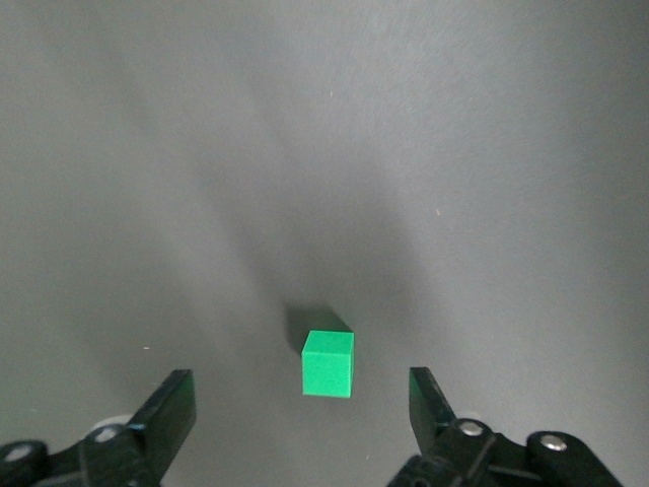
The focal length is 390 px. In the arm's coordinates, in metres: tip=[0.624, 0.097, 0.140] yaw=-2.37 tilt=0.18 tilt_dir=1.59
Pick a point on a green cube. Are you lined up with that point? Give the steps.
Green cube: at (328, 352)
Spot straight below the gripper: (337, 288)
Error right in the picture ≈ -0.003 m
Error up in the picture ≈ -0.036 m
Picture right, in the arm's axes = (cos(yaw), sin(yaw)) = (cos(-2.37), sin(-2.37)) = (-0.717, -0.697)
Picture up, in the arm's axes = (-sin(yaw), cos(yaw)) = (0.697, -0.717)
Move = error right × picture right + error up × picture up = -0.003 × (-0.717, -0.697) + (-0.036) × (0.697, -0.717) = (-0.023, 0.028) m
Target = tip + move = (0.624, 0.097) + (-0.023, 0.028) = (0.601, 0.125) m
Distance to move = √((-0.023)² + 0.028²) = 0.036 m
Lined up (within 0.02 m)? 0.036 ≥ 0.02, so no
